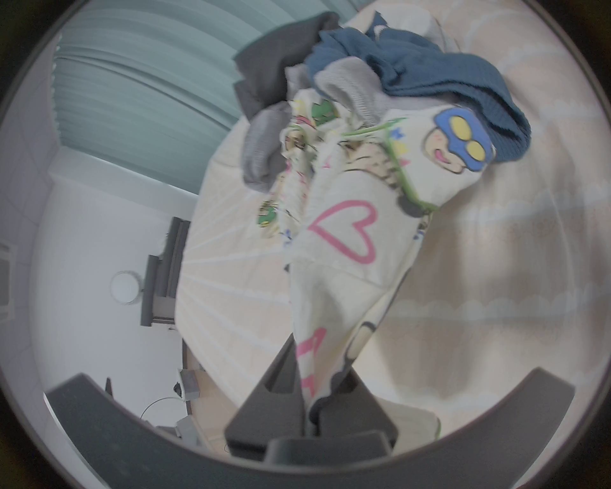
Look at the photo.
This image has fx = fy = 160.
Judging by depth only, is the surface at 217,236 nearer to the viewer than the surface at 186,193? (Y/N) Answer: Y.
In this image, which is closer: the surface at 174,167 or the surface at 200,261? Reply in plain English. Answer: The closer one is the surface at 200,261.
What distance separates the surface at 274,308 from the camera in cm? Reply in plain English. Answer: 22 centimeters.
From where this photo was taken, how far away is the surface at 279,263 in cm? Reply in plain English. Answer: Maybe 24 centimeters.
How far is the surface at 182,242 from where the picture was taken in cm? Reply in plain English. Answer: Close to 216 centimeters.
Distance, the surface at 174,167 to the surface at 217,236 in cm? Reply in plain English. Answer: It's about 218 centimeters.
